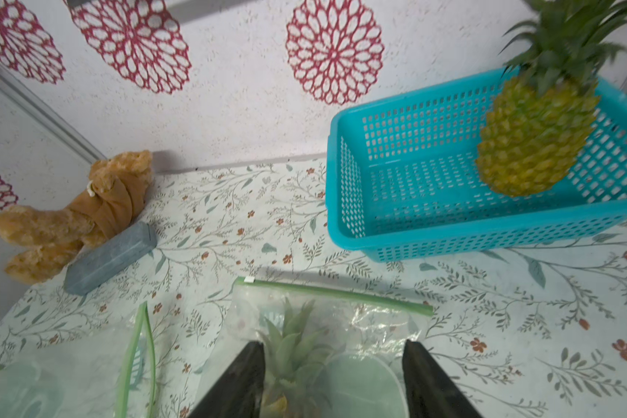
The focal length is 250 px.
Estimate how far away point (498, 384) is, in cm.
25.1
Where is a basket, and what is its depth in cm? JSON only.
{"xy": [411, 204], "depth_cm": 40.4}
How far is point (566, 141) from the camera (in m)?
0.277
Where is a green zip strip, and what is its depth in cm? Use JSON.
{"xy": [419, 308], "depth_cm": 28.9}
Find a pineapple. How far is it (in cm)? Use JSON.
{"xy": [537, 131], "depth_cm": 27.8}
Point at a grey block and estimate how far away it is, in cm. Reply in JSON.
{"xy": [122, 250], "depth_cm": 48.5}
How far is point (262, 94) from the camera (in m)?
0.508
